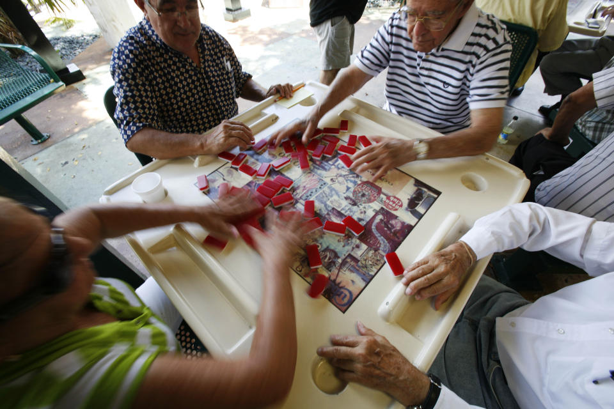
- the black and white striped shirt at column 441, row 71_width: 51cm
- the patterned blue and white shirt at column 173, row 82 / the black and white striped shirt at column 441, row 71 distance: 90cm
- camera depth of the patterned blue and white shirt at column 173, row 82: 112cm
